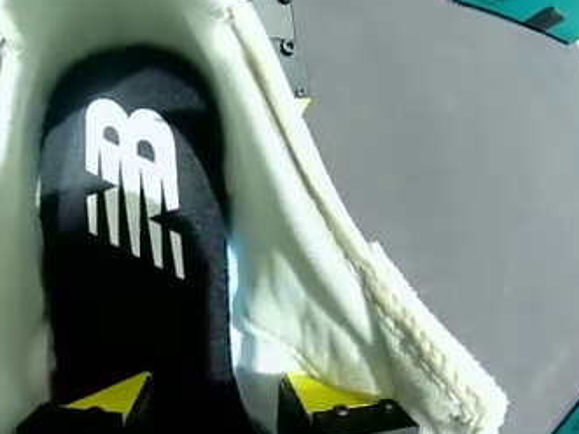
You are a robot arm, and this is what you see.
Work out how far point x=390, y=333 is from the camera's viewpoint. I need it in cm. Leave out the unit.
8.4

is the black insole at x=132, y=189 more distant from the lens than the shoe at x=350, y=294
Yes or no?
yes

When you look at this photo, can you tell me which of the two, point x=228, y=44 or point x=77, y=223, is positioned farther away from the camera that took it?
point x=77, y=223

